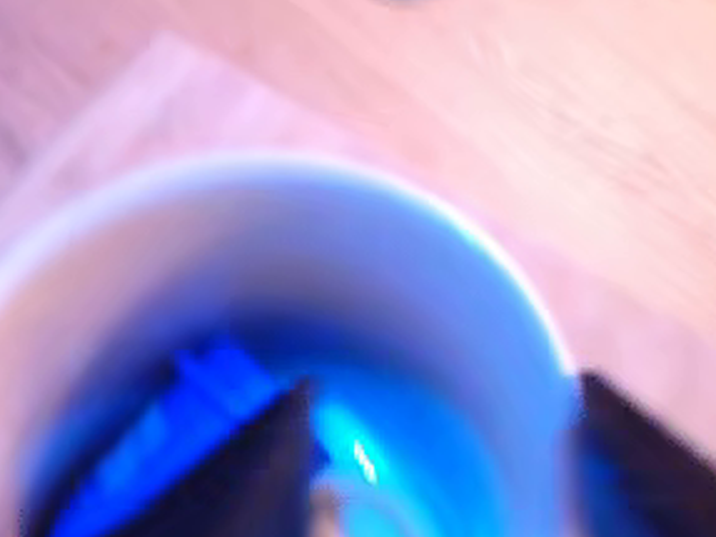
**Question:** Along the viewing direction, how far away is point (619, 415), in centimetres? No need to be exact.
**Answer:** Relative to the camera, point (619, 415) sits at a depth of 12 centimetres.

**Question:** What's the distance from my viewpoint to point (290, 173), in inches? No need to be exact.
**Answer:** Point (290, 173) sits 6 inches from the camera.

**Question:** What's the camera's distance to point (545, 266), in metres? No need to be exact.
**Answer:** The distance between the lens and point (545, 266) is 0.25 metres.

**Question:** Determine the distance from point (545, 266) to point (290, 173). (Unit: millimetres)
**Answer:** From point (545, 266) to point (290, 173) it is 104 millimetres.

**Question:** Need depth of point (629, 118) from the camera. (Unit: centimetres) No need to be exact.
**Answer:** Point (629, 118) has a depth from the camera of 119 centimetres.

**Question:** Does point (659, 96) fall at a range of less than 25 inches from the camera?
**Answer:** nope

